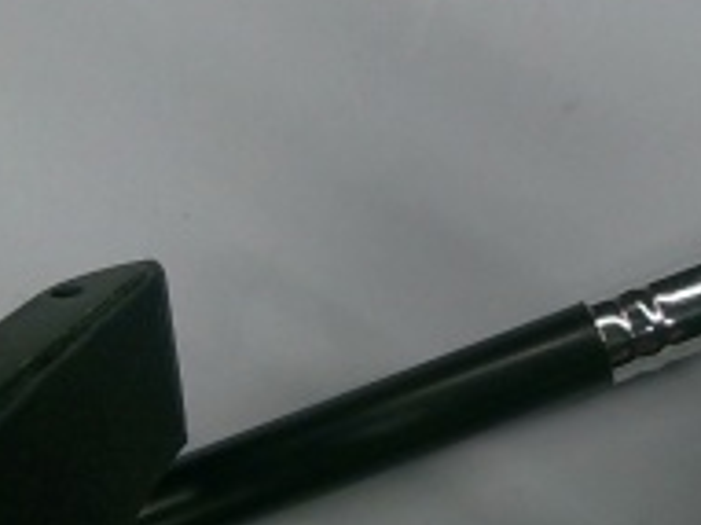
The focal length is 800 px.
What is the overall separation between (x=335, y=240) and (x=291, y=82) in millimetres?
28

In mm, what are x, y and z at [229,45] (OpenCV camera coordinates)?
(-19, -35, 137)

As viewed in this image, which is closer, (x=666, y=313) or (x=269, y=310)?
(x=666, y=313)

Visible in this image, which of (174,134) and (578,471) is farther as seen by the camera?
(174,134)

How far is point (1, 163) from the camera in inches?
5.33

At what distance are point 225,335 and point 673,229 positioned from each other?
7.0cm

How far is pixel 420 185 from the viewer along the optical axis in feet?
0.411

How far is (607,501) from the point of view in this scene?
0.357ft

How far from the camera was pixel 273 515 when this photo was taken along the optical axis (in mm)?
115

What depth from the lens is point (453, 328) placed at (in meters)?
0.118

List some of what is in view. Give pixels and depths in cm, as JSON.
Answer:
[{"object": "black makeup brush", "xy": [460, 387], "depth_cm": 10.5}]

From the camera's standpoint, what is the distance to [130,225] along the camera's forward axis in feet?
0.426

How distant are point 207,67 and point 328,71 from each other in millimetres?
20

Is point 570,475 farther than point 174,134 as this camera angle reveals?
No

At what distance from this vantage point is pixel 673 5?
0.128m

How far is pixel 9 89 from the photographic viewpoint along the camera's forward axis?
0.457ft

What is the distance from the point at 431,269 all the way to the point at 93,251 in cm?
5.1

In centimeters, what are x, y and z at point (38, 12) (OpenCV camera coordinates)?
(-5.0, -4.1, 14.3)
